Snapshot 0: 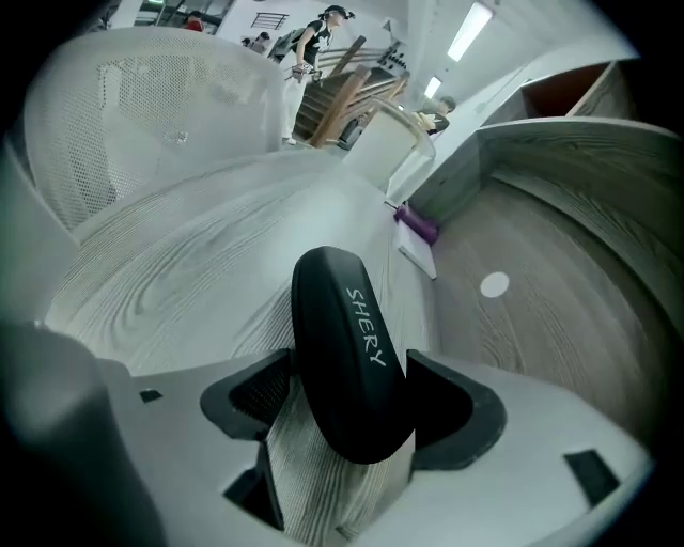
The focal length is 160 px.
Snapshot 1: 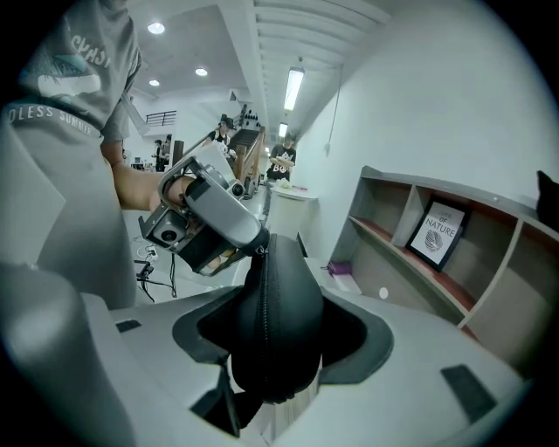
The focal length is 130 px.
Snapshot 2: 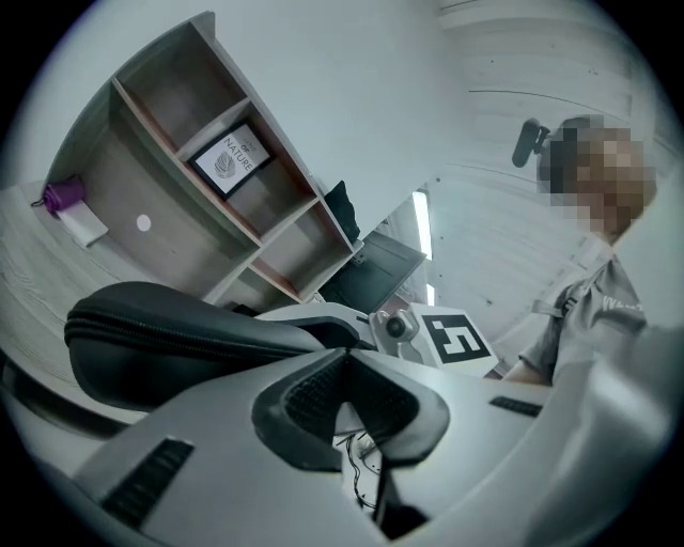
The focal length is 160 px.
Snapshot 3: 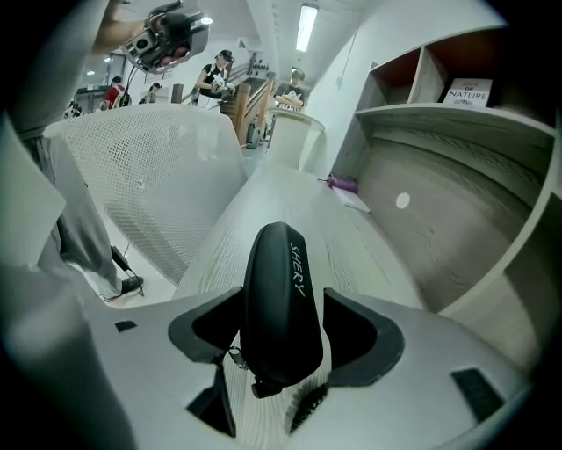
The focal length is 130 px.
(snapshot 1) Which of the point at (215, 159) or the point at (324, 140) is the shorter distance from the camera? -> point at (215, 159)
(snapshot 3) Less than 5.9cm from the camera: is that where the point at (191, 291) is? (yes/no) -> No.
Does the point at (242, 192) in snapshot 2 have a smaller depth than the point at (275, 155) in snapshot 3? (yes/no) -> Yes.
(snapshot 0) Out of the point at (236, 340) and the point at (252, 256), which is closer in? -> point at (236, 340)
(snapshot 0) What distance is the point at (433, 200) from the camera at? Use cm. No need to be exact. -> 42
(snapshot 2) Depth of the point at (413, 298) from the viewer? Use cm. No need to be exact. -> 500
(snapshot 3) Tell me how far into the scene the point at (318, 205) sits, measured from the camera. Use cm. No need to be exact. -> 38
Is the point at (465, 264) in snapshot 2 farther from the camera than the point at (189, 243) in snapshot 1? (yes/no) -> Yes.
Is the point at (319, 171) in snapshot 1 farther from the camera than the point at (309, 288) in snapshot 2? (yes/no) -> Yes.
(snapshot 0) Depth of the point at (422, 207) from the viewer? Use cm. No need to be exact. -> 45
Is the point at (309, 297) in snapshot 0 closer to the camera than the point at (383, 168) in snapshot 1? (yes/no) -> Yes.
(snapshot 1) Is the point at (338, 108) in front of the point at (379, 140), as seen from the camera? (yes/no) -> No.
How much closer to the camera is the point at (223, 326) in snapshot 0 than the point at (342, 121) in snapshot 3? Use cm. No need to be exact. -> 70
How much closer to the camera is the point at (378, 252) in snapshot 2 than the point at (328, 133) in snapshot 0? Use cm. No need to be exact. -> 81
